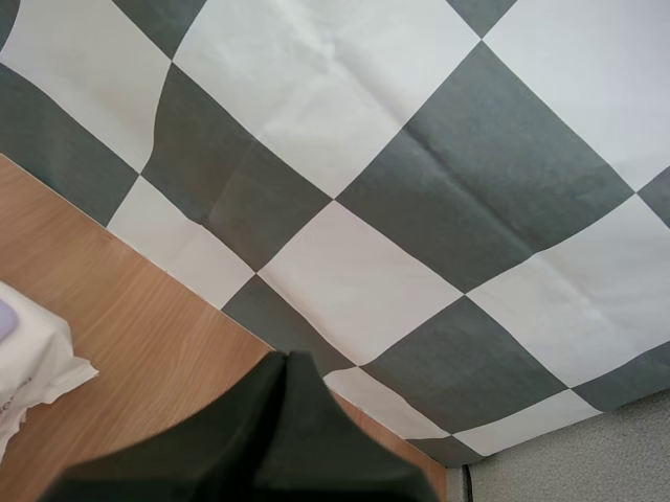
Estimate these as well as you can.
1. Range to pixel x=400, y=66 (centimetres)? Return JSON.
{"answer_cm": 27.9}
2. Range to pixel x=161, y=177 (centimetres)? Return JSON.
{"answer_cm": 40.1}
3. Range to pixel x=199, y=324 (centimetres)? Return JSON.
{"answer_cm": 45.7}
4. Range to pixel x=85, y=362 (centimetres)? Return JSON.
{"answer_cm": 32.4}
5. Range to pixel x=51, y=442 (centimetres)? Return JSON.
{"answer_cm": 31.1}
6. Range to pixel x=510, y=110 (centimetres)? Return JSON.
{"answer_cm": 28.1}
7. what is distance of pixel x=366, y=331 to the camera
Answer in centimetres. Return JSON.
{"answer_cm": 43.1}
8. Please compute the straight-line distance between pixel x=51, y=442 and pixel x=400, y=66. Answer in centimetres. Return JSON.
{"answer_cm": 38.4}
